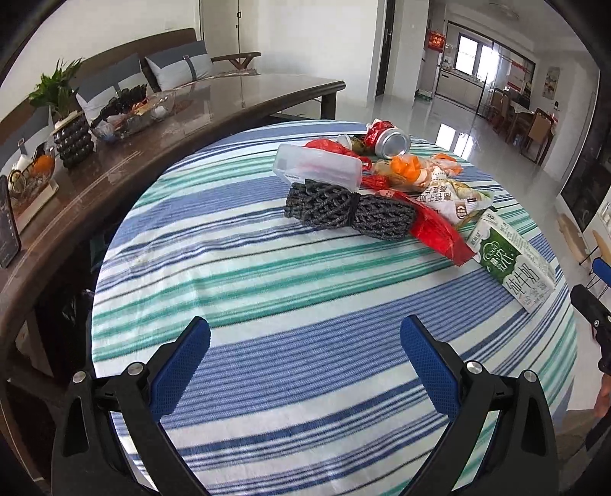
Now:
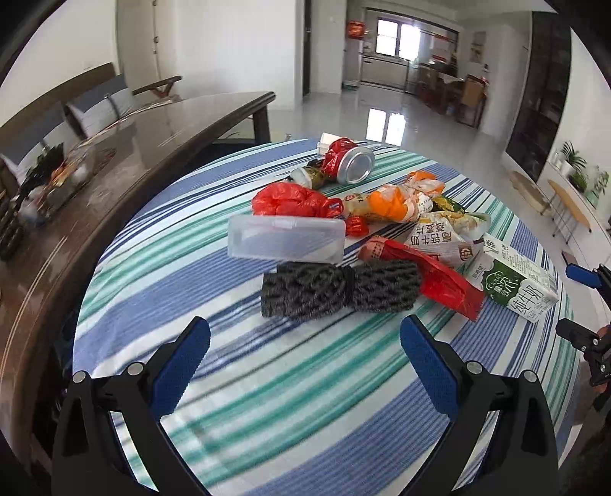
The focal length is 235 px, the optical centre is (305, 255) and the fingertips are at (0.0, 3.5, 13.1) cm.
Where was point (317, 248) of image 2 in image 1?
[339, 179]
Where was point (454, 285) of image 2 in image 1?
[445, 232]
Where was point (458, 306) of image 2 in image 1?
[446, 250]
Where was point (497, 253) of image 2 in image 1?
[496, 225]
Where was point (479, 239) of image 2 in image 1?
[480, 210]
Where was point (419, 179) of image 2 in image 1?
[440, 158]
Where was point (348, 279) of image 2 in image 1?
[354, 198]
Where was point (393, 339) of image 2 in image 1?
[383, 263]
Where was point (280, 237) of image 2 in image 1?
[312, 166]
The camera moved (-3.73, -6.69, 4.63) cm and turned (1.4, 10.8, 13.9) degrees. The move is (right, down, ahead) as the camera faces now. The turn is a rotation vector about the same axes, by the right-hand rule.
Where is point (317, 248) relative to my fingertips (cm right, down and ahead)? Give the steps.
Same point in image 1: (339, 179)
Lens distortion: too large to triangulate
Depth ≈ 17.6 cm
Right of the camera = (x - centre x) × depth / focal length = (317 - 305) × 17.6 / 235 = 0.9 cm
Down from the camera = (y - centre y) × depth / focal length = (248 - 255) × 17.6 / 235 = -0.5 cm
Offset = (right, down, depth) - fingertips = (0.9, -0.5, 17.6) - (0.0, 3.5, 13.1) = (0.9, -4.0, 4.5) cm
Between the fingers? no
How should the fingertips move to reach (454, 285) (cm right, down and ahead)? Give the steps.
Same point in image 1: (445, 232)
Lens distortion: large, but it mostly cancels out here
Corrected for the turn = (445, 232) rotated by (-1.4, -10.8, -13.9) degrees = (383, 214)
Shift in x = 383 - 454 = -71 px
Pixels from centre = 383 - 305 = 78 px
Depth = (focal length × move right - pixels from centre × move ahead) / shift = (235 × (-3.73) - 78 × 4.63) / (-71) = (-876.55 - 361.14) / (-71) = -1237.69 / (-71) = 17.4 cm
Right of the camera ≈ 13.0 cm
Down from the camera ≈ 2.6 cm
Offset = (right, down, depth) - fingertips = (13.0, 2.6, 17.4) - (0.0, 3.5, 13.1) = (13.0, -0.9, 4.3) cm
Between the fingers? no
